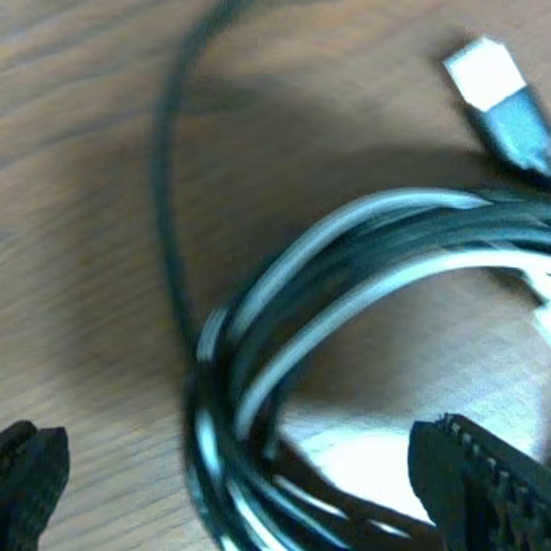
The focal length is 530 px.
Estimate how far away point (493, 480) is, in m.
0.073
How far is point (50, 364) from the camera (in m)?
0.149
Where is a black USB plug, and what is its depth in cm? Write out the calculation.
Pixel: (509, 121)
Edges: (464, 48), (549, 180)
Size in the image = √((549 − 464)² + (180 − 48)²) = 157 px
Actual size ≈ 4.0 cm
Distance = focal length × actual size ÷ size in the image = 530 × 4.0 ÷ 157 = 13.5 cm
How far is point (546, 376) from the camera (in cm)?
13.2
